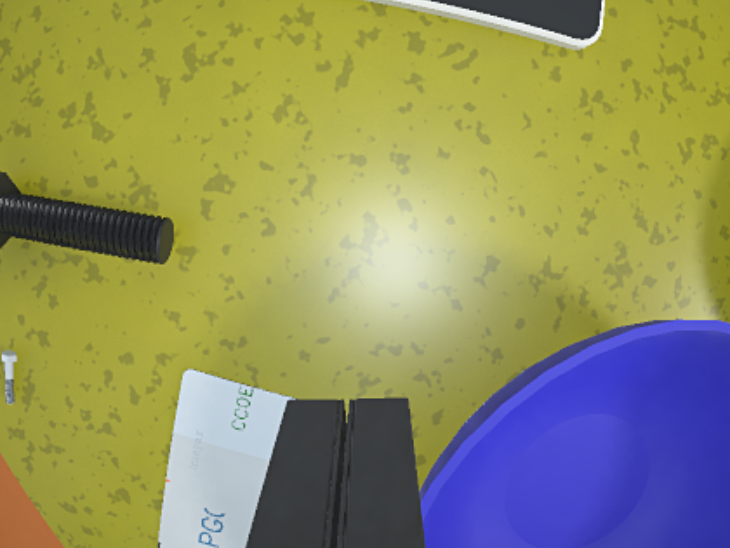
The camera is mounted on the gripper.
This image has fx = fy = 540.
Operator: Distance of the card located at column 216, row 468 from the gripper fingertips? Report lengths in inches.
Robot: 4.6 inches
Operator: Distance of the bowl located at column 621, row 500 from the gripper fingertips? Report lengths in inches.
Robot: 6.3 inches
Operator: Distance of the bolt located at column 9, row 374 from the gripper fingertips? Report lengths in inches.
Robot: 6.3 inches
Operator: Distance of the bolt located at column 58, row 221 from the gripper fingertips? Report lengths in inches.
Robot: 5.0 inches
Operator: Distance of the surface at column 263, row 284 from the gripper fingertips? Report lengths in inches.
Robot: 3.8 inches
